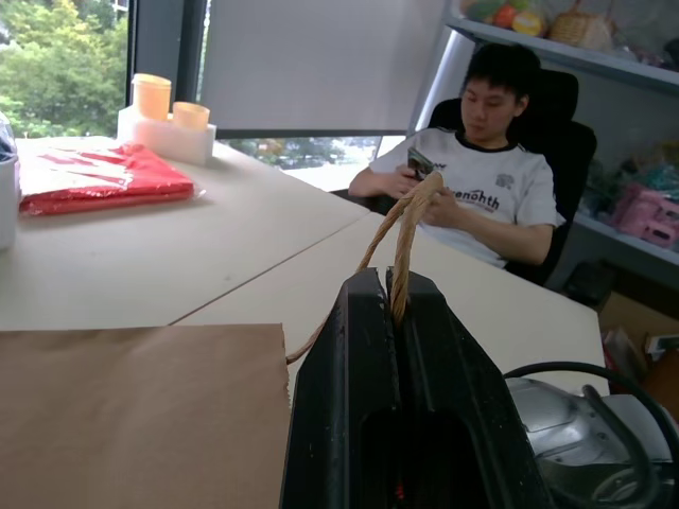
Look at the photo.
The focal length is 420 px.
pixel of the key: Can't see any key.
viewer distance to the spot at x=305, y=375: 6.6 cm.
the person at x=482, y=181 depth from viewpoint: 100.6 cm.
range to the spot at x=630, y=351: 128.7 cm.
